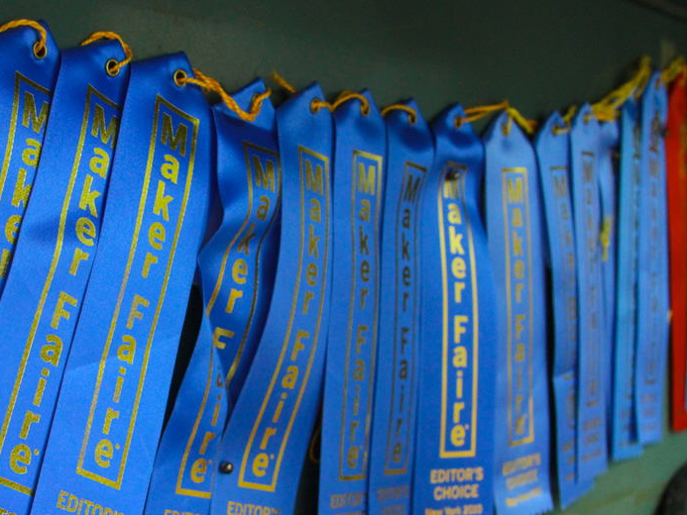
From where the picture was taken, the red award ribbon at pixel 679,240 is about 823 mm away.
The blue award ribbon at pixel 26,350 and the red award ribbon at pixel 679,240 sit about 437 mm from each other.
